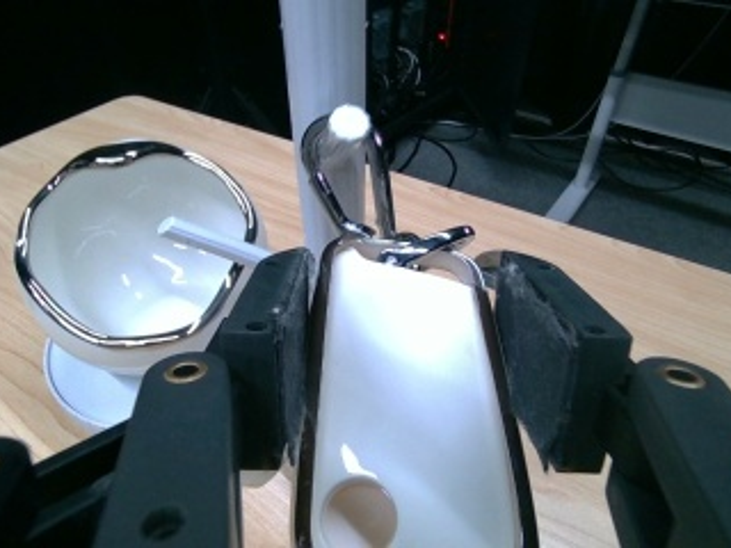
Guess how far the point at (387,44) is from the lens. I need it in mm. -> It's about 1690 mm away.
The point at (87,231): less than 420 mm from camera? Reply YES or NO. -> YES
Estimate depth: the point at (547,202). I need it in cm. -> Roughly 159.2 cm.
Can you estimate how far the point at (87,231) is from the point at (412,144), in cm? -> It comes to 166.6 cm.
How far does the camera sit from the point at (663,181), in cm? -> The camera is 169.3 cm from the point at (663,181).
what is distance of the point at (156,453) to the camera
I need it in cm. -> 5.4 cm or so.
